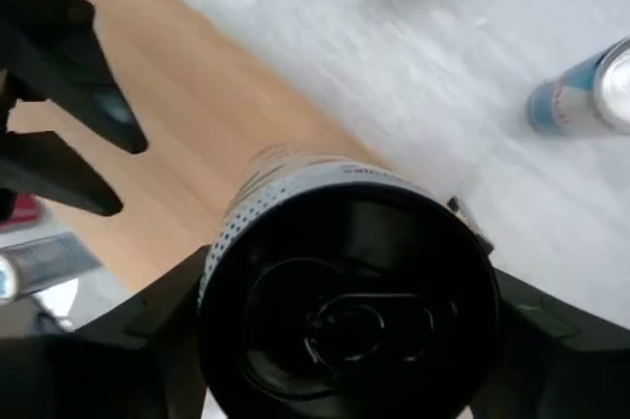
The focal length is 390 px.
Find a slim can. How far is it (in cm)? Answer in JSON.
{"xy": [22, 269], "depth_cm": 36.1}
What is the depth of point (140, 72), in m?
0.275
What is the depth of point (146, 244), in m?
0.290
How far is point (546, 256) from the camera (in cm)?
34.2
